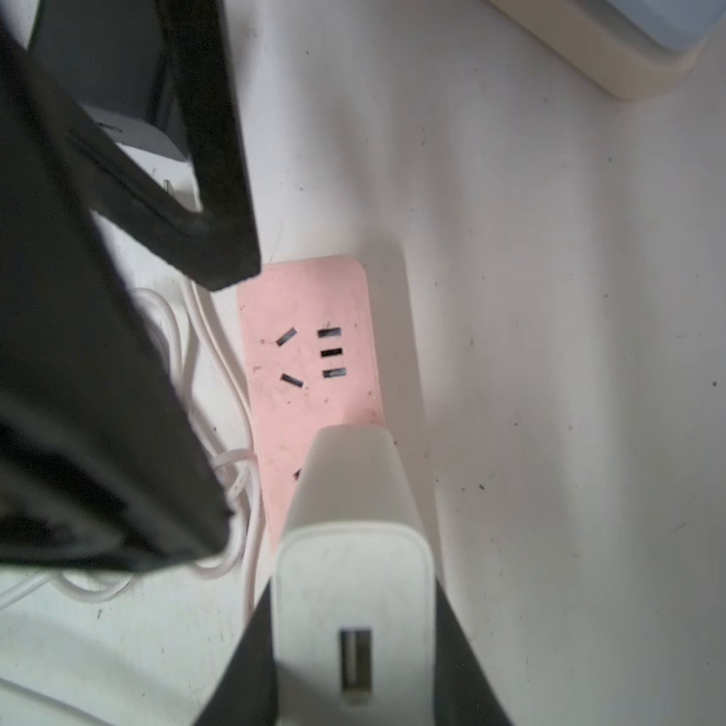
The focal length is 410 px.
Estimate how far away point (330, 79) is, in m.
0.159
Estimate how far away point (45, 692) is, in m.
0.162
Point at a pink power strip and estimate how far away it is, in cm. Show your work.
Pixel: (304, 306)
Edge pixels: (252, 409), (380, 394)
Span in pixels = √((380 - 252)² + (409 - 394)²) = 129 px
Physical span ≈ 4.3 cm
Depth = focal length × physical span / span in pixels = 410 × 4.3 / 129 = 13.7 cm
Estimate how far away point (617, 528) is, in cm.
17.6
